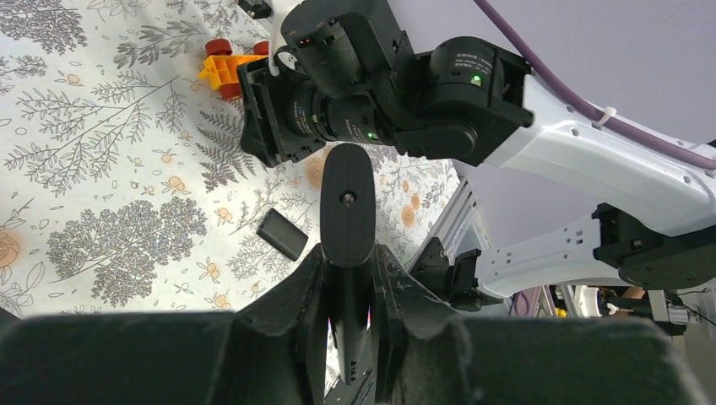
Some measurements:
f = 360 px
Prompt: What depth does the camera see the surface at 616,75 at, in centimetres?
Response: approximately 60.2 centimetres

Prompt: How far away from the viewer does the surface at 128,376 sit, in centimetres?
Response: approximately 3.0 centimetres

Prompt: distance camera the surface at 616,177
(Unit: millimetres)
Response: approximately 272 millimetres

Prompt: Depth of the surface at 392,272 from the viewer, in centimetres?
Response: approximately 10.6 centimetres

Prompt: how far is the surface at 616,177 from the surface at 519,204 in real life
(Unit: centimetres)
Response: approximately 58.7 centimetres

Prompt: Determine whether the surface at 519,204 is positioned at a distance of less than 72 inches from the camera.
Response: yep

